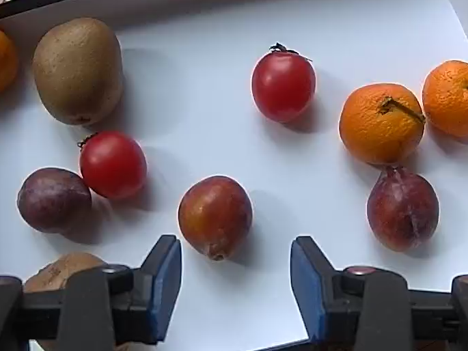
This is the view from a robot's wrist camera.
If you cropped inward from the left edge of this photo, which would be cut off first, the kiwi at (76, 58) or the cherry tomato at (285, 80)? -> the kiwi
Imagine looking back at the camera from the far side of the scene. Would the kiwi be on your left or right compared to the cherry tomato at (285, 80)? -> right
